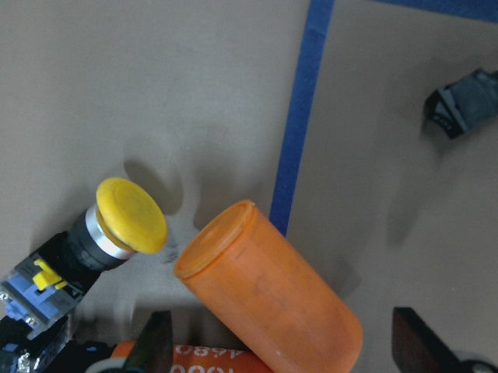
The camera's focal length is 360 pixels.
1. To pick up the yellow button @ 134,217, how wide is it across, in centimeters?
3.7 centimeters.
